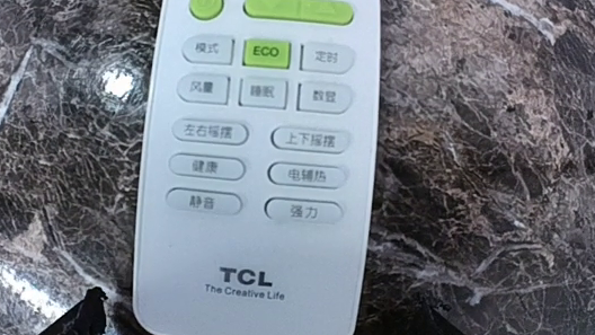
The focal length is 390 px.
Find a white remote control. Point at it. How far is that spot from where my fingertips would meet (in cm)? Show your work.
Where the fingertips would meet: pixel (253, 327), depth ≈ 9.4 cm
White remote control: pixel (260, 141), depth ≈ 8.7 cm
Forward = object depth − fingertip depth = 8.7 − 9.4 = -0.7 cm
Right of the fingertips ≈ 0.2 cm
Down from the fingertips ≈ -5.0 cm
Total distance = √(forward² + right² + down²) = √((-0.7)² + 0.2² + (-5.0)²) = 5.1 cm
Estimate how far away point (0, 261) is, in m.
0.10
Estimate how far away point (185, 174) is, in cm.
8.7
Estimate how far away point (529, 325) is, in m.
0.09
